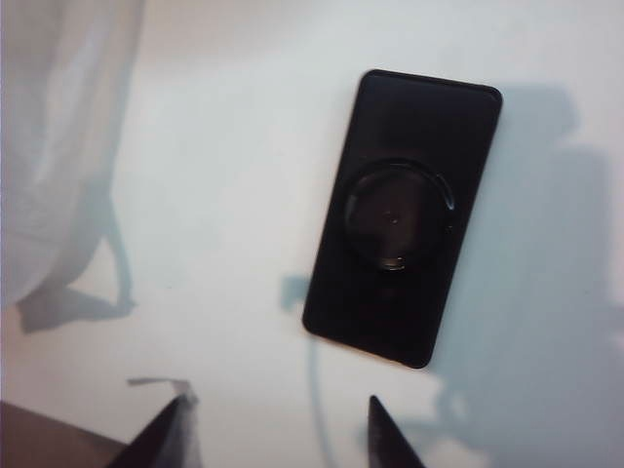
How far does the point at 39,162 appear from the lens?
0.286 metres

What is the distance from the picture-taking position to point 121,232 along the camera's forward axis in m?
0.289

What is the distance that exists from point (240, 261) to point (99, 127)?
0.128 metres

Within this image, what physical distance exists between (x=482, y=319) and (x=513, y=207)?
0.195 ft

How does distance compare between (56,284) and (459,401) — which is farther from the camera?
(56,284)

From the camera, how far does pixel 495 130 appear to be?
224 millimetres

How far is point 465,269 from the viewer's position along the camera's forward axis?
231mm

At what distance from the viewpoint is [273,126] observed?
25.8 centimetres

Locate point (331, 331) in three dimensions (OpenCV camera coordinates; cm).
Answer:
(0.7, 5.3, 23.7)

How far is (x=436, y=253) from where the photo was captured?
218 millimetres

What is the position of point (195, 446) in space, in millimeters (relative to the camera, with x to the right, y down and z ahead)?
(-77, 135, 281)

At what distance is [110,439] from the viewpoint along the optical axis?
297mm

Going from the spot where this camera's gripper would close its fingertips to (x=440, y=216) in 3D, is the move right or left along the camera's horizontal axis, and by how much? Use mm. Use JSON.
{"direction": "right", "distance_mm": 69}

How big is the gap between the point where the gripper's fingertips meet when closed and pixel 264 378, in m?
0.179

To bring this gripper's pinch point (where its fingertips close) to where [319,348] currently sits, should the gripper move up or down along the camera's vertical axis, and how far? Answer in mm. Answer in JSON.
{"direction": "down", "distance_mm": 30}

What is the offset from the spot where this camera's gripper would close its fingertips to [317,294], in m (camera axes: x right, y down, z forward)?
(0.009, -0.004, 0.142)

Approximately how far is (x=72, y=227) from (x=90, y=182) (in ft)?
0.106

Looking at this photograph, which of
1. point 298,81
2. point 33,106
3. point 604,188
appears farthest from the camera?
point 33,106

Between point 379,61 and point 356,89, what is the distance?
1.9 centimetres

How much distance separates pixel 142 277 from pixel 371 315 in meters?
0.152

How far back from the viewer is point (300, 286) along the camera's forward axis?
0.842ft

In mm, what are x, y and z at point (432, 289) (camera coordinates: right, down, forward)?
(57, 28, 221)

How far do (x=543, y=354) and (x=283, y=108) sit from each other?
0.625 feet

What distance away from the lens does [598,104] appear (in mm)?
212

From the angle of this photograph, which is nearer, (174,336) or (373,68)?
(373,68)

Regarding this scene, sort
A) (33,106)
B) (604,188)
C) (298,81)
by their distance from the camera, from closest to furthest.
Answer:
(604,188), (298,81), (33,106)

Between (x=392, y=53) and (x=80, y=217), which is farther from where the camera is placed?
(x=80, y=217)
